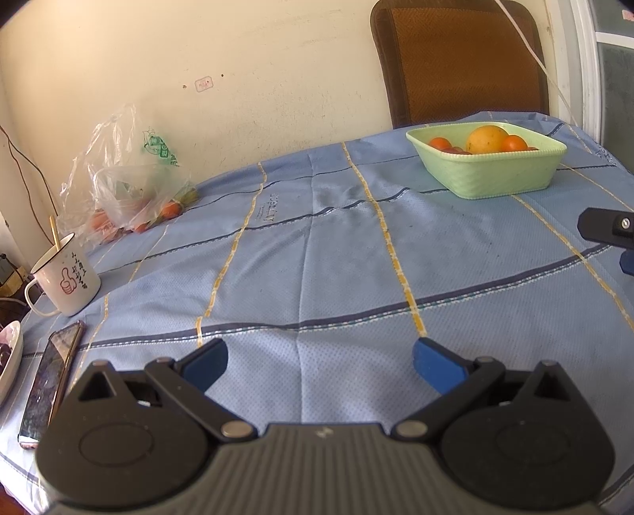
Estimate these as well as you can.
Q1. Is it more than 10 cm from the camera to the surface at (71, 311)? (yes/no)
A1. Yes.

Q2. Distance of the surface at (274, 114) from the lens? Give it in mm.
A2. About 481 mm.

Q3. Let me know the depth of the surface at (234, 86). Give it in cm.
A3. About 44.0 cm.

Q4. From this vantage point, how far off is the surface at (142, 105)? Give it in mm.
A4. About 433 mm.

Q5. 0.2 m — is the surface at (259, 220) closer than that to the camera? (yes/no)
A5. No.

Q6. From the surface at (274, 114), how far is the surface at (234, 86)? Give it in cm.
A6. About 9.4 cm.

